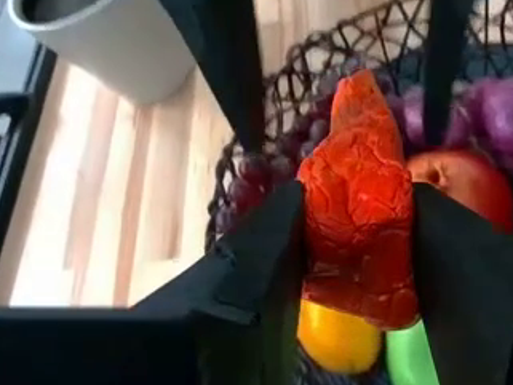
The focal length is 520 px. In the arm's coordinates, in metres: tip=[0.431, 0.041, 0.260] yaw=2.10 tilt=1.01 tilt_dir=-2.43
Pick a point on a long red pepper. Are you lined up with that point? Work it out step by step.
Long red pepper: pixel (358, 210)
Spot straight below the gripper: (364, 207)
Gap right in the image ~ 0.002 m
Gap up in the image ~ -0.007 m
Image right, in the arm's axes = (cos(yaw), sin(yaw)) = (cos(2.10), sin(2.10)) = (-0.505, 0.863)
Image up, in the arm's axes = (-sin(yaw), cos(yaw)) = (-0.863, -0.505)
Move = gap right * image right + gap up * image up = 0.002 * (-0.505, 0.863) + (-0.007) * (-0.863, -0.505) = (0.005, 0.005) m
New position = tip + move = (0.431, 0.041) + (0.005, 0.005) = (0.436, 0.046) m
Distance to move = sqrt(0.005**2 + 0.005**2) = 0.007 m
Lined up (within 0.02 m)? 0.007 < 0.02, so yes
